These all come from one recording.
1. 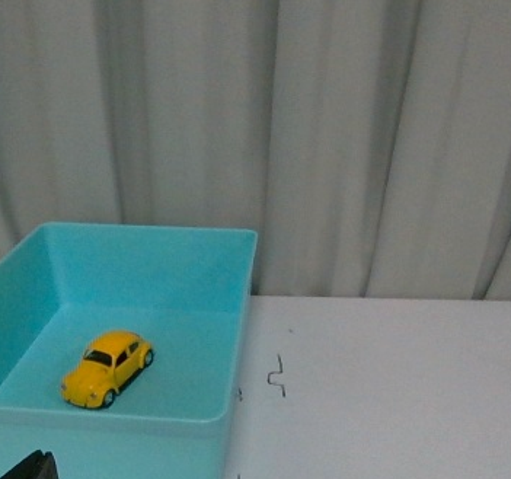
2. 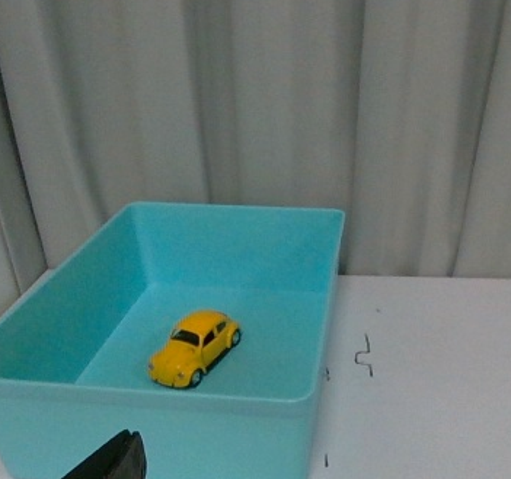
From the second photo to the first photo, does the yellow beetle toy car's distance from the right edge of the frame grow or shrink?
Grow
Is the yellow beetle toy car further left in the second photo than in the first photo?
No
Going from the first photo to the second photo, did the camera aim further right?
No
